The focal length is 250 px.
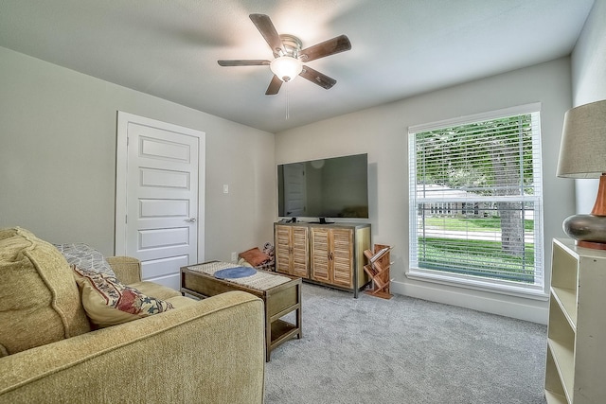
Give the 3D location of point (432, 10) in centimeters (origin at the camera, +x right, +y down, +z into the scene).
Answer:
(84, -124, 164)

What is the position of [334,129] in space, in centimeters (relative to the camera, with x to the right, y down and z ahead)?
(46, -105, 364)

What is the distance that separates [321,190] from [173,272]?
2.12 meters

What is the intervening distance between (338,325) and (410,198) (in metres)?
1.68

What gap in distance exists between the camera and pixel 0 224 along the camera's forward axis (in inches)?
79.6

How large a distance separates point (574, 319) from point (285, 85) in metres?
2.67

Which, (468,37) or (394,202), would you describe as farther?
(394,202)

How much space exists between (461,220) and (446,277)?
2.08ft

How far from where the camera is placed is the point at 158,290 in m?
1.88

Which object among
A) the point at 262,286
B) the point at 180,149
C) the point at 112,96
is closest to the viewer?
the point at 262,286

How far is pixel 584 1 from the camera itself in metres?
1.56

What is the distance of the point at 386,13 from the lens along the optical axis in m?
1.66

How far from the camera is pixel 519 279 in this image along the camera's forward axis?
2.39 metres

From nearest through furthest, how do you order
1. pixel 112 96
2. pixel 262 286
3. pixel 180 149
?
pixel 262 286 → pixel 112 96 → pixel 180 149

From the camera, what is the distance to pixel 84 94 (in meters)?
2.44

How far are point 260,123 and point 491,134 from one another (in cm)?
290

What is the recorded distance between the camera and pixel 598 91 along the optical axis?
5.24 feet

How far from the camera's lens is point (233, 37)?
188 centimetres

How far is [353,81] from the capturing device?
2.58 meters

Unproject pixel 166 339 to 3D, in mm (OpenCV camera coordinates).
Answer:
(-416, 417, 768)

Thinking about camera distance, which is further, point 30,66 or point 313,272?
point 313,272

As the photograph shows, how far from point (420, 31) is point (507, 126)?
4.49ft

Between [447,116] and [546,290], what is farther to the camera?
[447,116]
